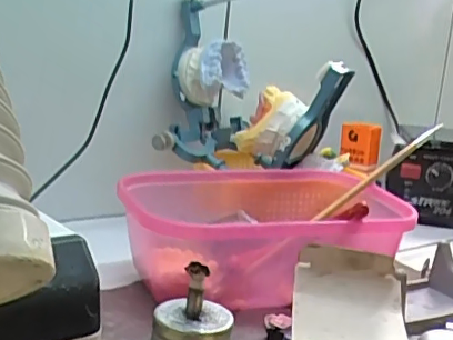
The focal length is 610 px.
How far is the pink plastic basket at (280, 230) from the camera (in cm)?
43.4
